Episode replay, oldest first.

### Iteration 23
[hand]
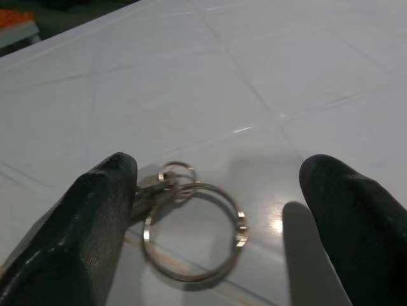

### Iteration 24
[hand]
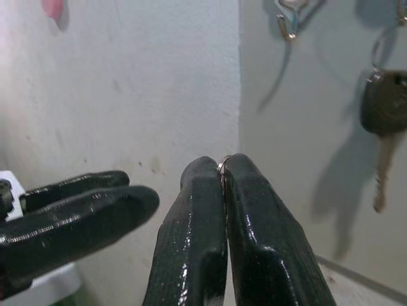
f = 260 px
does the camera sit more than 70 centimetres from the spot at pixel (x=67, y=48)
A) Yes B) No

B)

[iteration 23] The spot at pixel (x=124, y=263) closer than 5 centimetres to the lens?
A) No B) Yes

A)

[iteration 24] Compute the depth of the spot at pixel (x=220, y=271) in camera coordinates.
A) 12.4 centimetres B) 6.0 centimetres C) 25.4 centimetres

B)

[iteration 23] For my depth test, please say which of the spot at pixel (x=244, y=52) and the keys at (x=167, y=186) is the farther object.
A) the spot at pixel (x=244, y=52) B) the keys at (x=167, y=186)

A)

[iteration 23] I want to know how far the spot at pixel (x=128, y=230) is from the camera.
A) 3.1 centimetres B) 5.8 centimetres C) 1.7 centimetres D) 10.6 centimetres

D)

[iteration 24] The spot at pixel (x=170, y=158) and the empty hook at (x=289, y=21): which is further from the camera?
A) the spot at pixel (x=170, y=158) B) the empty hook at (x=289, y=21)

A)

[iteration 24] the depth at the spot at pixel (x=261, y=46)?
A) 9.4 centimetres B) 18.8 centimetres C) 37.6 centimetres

B)

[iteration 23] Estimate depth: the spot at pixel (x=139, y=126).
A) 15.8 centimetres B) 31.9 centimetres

A)

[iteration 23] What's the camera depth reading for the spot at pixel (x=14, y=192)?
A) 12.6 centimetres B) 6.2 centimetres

A)

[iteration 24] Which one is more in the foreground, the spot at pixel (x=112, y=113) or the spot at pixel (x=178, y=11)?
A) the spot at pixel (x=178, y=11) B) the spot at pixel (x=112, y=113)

A)

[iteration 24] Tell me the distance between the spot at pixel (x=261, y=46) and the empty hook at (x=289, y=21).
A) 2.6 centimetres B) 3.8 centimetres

A)

